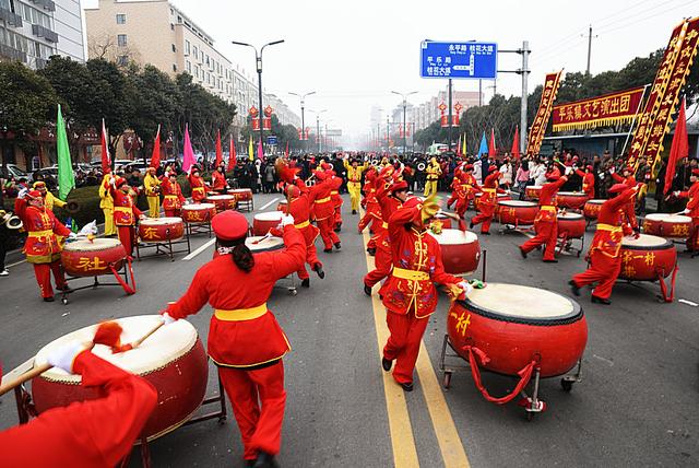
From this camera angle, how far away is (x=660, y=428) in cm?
350

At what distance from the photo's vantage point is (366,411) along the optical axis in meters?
3.73

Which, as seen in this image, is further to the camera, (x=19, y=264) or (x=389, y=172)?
(x=19, y=264)

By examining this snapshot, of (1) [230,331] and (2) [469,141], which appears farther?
(2) [469,141]

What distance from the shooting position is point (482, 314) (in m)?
3.62

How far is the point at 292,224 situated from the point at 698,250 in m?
9.24

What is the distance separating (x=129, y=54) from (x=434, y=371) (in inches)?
2156

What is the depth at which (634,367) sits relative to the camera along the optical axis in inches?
177

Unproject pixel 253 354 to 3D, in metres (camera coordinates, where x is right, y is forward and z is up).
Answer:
(-0.58, 2.96, -0.73)

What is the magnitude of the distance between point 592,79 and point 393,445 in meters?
37.2

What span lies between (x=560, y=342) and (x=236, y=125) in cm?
7574

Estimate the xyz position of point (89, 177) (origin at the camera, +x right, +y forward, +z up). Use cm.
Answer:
(-980, 1831, 212)

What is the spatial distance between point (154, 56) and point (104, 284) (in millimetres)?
58199

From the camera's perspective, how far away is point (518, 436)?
11.1 feet

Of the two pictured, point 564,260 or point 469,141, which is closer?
point 564,260

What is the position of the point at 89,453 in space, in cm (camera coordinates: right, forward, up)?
(-82, 154, -69)

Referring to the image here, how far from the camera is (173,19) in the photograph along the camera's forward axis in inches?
2335

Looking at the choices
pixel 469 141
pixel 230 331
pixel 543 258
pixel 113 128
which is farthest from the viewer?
pixel 469 141

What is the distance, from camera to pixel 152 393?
177 cm

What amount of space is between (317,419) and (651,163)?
563 inches

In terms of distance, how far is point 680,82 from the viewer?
13656mm

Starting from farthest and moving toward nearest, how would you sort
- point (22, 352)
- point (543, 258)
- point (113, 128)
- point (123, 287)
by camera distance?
point (113, 128) → point (543, 258) → point (123, 287) → point (22, 352)

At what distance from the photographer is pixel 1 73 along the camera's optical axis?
18.2m
